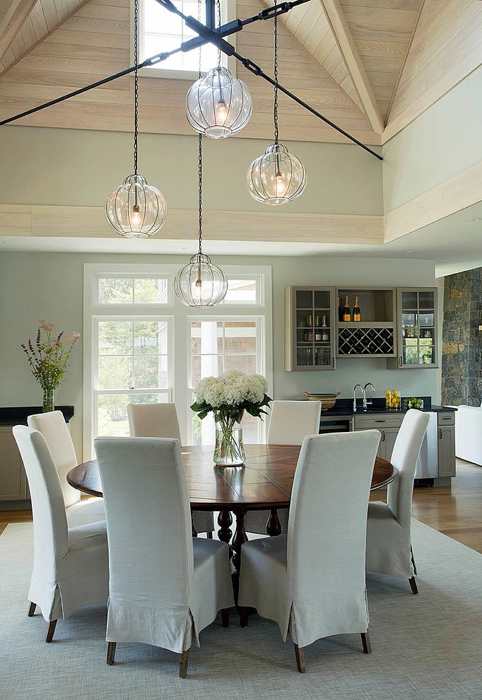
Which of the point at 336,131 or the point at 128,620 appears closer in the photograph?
the point at 128,620

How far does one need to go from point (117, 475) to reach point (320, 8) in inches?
179

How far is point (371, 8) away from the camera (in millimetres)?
5039

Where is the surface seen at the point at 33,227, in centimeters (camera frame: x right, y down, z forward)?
(-182, -107, 519)

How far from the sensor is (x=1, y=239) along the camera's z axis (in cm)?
533

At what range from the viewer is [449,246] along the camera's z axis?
19.7 ft

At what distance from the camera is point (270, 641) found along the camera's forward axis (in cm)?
289

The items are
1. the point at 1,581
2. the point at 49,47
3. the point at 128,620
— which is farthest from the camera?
the point at 49,47

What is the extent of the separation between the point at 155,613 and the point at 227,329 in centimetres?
416

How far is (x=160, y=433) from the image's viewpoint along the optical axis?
15.0ft

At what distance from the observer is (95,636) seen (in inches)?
116

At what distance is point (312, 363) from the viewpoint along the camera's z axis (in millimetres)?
6254

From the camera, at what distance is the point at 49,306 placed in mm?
6043

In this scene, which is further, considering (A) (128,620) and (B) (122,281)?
(B) (122,281)

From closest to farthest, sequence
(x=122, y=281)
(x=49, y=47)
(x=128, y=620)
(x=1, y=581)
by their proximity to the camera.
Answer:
(x=128, y=620)
(x=1, y=581)
(x=49, y=47)
(x=122, y=281)

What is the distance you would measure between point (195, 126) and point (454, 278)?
772 centimetres

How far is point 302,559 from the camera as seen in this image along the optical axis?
2.62 metres

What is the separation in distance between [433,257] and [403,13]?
2.55 meters

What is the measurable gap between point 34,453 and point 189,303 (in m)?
1.55

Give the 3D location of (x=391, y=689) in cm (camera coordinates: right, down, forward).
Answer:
(63, 141, 247)

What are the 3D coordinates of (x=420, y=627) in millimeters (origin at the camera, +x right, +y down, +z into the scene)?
(915, 1417, 3027)

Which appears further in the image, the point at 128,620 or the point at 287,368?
the point at 287,368

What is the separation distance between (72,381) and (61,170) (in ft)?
6.84
